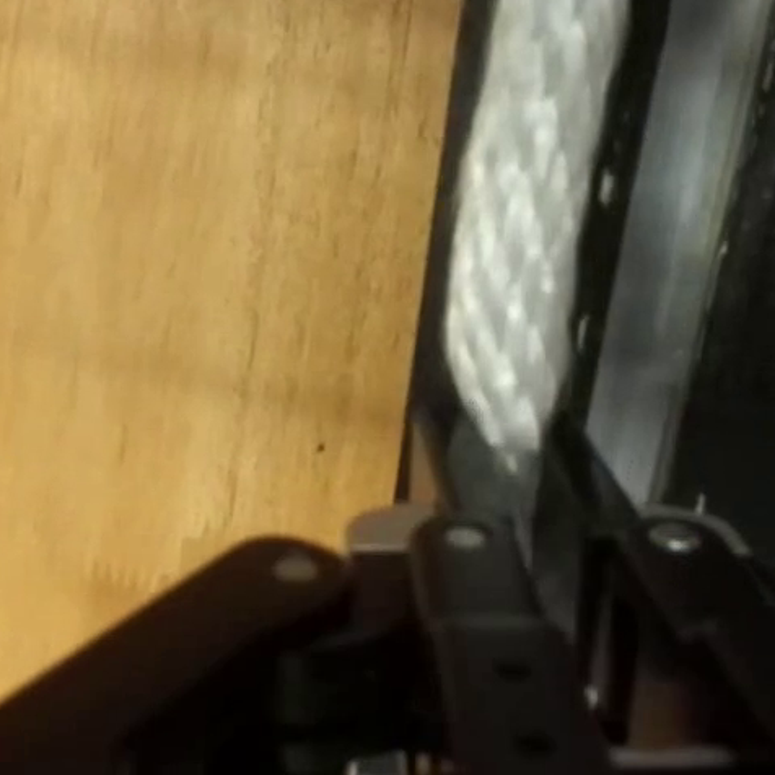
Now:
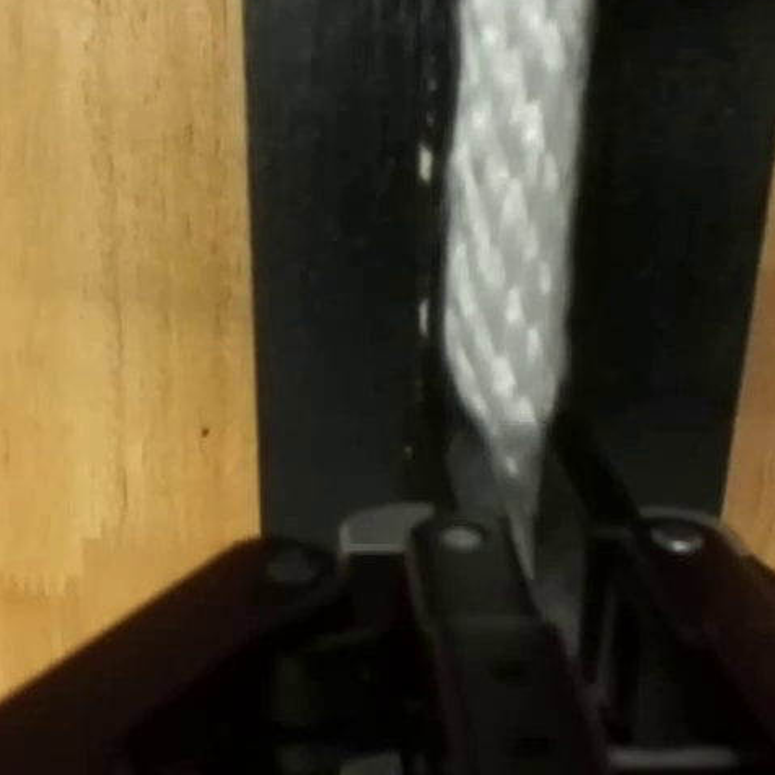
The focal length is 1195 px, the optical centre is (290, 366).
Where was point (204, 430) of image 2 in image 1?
[319, 446]
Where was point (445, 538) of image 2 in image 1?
on the gripper
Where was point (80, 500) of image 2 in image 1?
[187, 501]
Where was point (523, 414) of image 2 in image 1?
moved
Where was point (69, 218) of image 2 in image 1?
[223, 227]
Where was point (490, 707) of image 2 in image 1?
on the gripper
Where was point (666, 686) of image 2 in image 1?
on the gripper
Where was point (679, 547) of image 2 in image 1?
on the gripper
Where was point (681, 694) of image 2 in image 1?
on the gripper
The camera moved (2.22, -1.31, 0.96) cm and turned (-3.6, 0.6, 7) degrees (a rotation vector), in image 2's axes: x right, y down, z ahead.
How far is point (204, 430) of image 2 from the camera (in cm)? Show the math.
In image 1: (319, 446)
Lens distortion: small
Corrected for the turn = (319, 446) rotated by (3.6, -0.6, -7) degrees = (311, 368)
Parallax in x = 311 - 204 = 107 px
Pixels from centre = 311 - 290 = 21 px
Depth = (focal length * move right - pixels from centre * move ahead) / parallax = (1195 * 2.22 - 21 * 0.96) / 107 = (2652.9 - 20.16) / 107 = 2632.74 / 107 = 24.6 cm
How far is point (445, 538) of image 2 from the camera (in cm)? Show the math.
In image 1: it moves with the camera, so can't triangulate
Estimated depth ~ 12.7 cm
